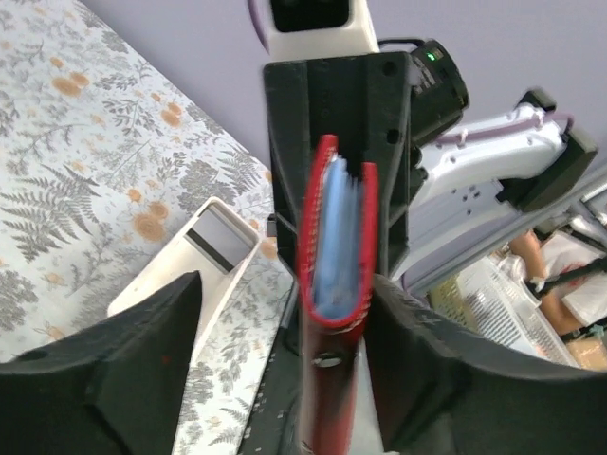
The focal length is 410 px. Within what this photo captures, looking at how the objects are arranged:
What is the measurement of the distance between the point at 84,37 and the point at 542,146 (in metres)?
0.74

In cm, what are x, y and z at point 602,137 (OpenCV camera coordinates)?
(54.9, -16.4, 76.5)

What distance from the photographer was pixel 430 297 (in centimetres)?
104.2

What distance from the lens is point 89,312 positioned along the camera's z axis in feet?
1.38

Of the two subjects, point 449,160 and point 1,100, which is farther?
point 1,100

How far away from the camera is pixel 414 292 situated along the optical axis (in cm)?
95.8

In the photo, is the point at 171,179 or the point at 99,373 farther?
the point at 171,179

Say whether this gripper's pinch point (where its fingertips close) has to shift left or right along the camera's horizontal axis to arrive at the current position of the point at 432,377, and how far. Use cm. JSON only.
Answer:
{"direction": "right", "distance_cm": 3.1}

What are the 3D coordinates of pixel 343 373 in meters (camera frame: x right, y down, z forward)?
(0.012, 0.043, 0.120)

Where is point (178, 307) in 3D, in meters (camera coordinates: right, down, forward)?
(-0.033, 0.021, 0.107)

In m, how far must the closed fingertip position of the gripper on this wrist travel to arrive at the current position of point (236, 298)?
0.45

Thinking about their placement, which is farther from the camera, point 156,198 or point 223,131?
point 223,131

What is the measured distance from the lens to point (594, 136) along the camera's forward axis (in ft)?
2.52

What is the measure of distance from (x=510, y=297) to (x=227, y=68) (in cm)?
84.8

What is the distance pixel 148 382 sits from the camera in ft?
0.27

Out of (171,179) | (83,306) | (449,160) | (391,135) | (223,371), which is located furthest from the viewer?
(171,179)

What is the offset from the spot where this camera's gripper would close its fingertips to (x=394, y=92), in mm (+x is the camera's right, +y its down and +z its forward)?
(50, -83, 44)

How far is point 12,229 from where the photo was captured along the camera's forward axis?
1.361ft

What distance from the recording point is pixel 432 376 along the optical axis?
7.1 cm

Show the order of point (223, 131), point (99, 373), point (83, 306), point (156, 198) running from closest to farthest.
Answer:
point (99, 373) → point (83, 306) → point (156, 198) → point (223, 131)

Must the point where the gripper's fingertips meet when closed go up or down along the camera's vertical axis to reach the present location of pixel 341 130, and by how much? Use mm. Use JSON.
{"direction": "up", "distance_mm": 70}

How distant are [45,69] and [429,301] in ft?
3.06

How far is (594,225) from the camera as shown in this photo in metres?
0.96

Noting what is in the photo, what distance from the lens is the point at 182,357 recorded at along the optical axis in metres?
0.11

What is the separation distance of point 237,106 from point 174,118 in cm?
15.2

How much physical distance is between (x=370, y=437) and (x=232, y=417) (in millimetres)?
236
